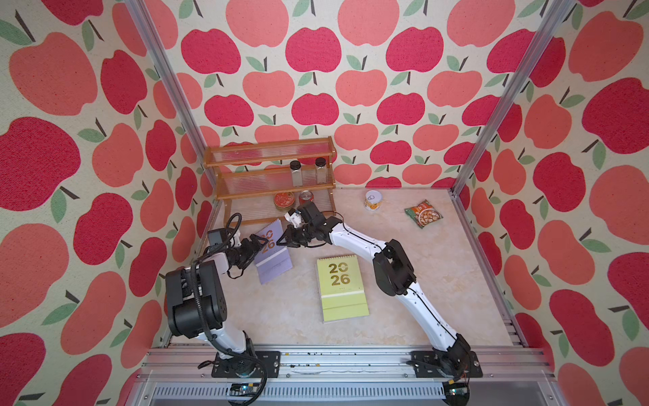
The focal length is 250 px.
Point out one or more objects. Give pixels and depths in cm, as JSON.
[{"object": "white yellow food can", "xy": [373, 198], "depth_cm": 111.3}, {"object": "green orange snack packet", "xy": [423, 214], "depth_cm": 109.3}]
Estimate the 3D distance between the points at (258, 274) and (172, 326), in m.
0.487
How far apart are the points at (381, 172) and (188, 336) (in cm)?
99.5
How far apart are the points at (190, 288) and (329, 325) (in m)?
0.482
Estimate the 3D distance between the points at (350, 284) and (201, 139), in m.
0.842
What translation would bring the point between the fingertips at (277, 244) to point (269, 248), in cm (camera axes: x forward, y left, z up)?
1.4, 3.4, -1.6
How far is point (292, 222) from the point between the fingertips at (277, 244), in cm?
11.0
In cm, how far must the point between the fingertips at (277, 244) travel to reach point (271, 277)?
12.4
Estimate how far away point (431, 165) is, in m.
1.151
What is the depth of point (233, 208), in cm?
115.6
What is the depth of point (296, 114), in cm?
97.6
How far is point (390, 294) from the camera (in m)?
0.653
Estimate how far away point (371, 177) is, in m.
1.220
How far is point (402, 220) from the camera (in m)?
1.112
